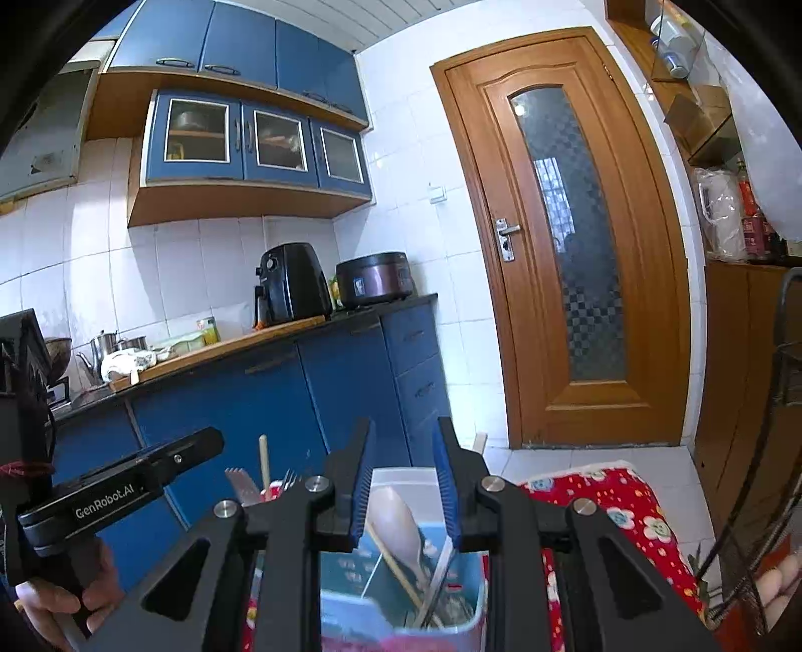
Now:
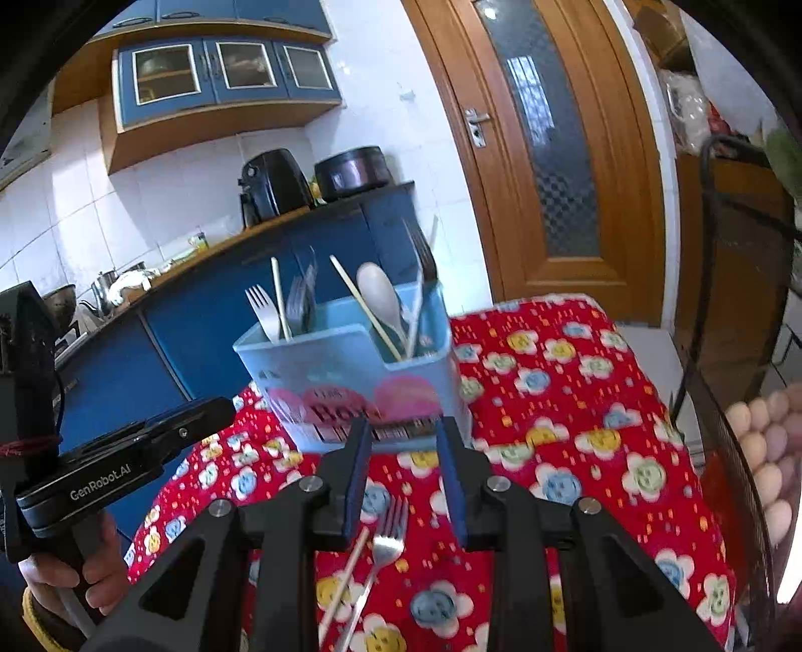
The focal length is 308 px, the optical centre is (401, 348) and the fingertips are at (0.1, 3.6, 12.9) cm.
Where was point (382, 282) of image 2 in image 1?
[401, 510]
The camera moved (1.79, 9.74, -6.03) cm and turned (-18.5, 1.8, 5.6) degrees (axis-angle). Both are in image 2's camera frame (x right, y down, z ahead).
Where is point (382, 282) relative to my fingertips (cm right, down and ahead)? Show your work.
In image 1: (401, 510)
Lens distortion: too large to triangulate
Depth by eye ≈ 24.9 cm
Right of the camera ≈ -1.6 cm
Down from the camera ≈ -5.5 cm
From the fingertips = (right, down, depth) − fingertips = (-1.6, -5.5, 24.9) − (0.1, 3.6, 12.9) = (-1.7, -9.1, 12.0) cm
Between the fingers? no
